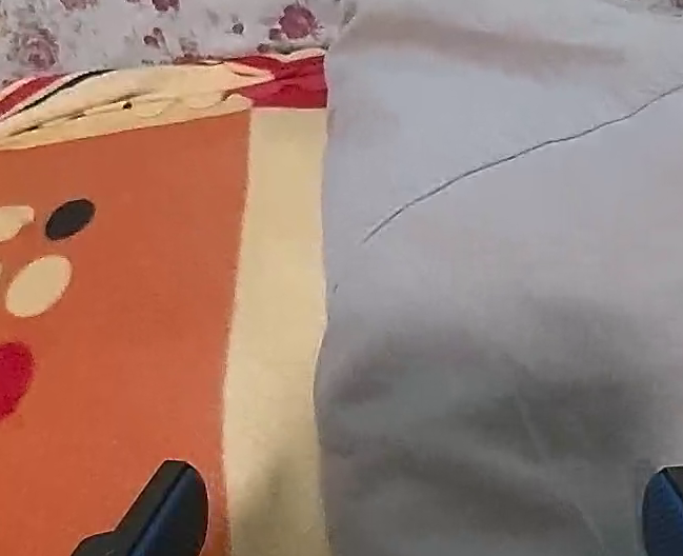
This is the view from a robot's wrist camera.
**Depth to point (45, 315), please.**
23.8 centimetres

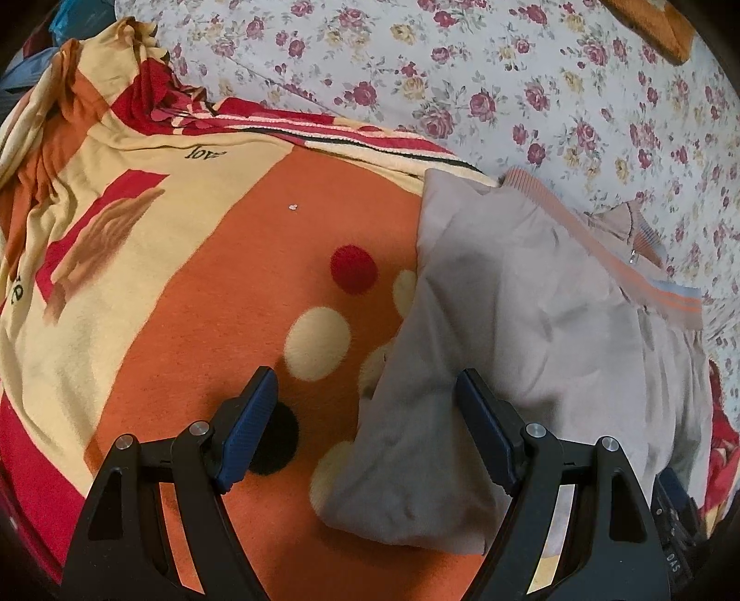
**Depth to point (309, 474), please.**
10.6 centimetres

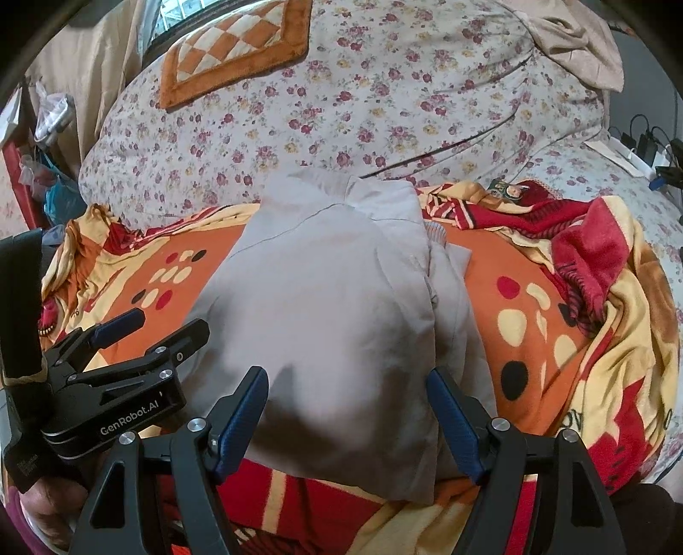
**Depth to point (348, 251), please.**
17.0 centimetres

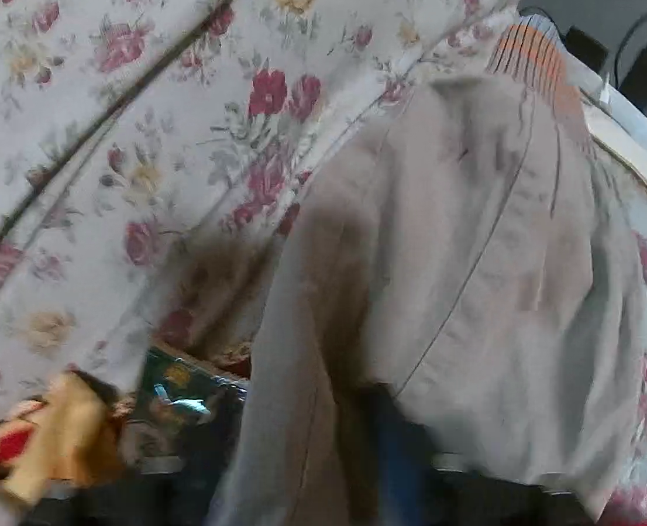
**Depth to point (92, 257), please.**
12.9 centimetres

